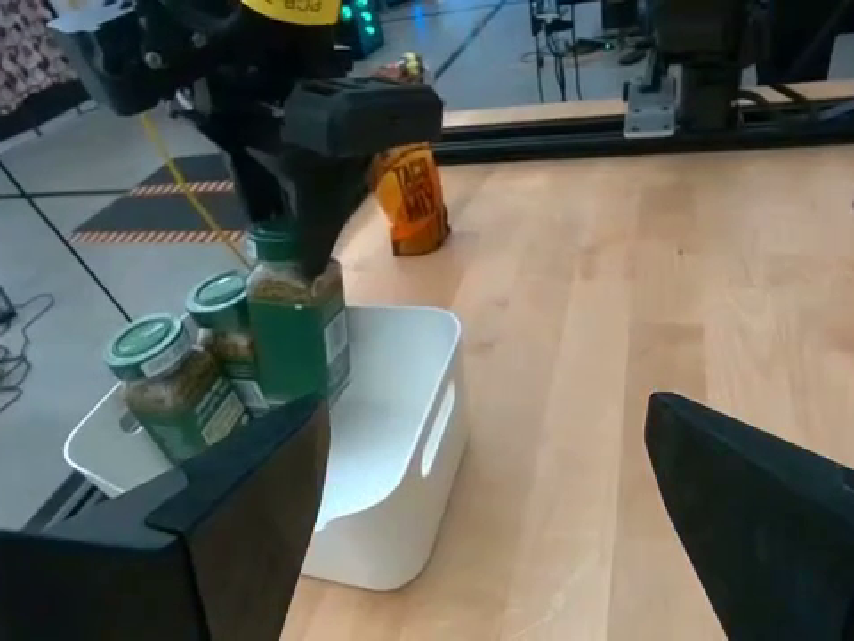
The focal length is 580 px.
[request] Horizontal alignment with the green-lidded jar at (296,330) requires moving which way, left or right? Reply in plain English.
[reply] To line up with the green-lidded jar at (296,330), the gripper must shift left.
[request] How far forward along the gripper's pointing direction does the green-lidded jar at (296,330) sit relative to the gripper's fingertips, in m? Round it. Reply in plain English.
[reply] Depth-wise, along the approach, the green-lidded jar at (296,330) lies in front of the fingers by 0.20 m.
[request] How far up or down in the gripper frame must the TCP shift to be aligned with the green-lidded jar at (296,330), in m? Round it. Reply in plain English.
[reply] The up/down offset of the green-lidded jar at (296,330) from the tool axis, in the gripper's frame, is 0.05 m down.
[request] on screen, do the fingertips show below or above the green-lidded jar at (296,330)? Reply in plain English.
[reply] In the photo, the fingertips are below the green-lidded jar at (296,330).
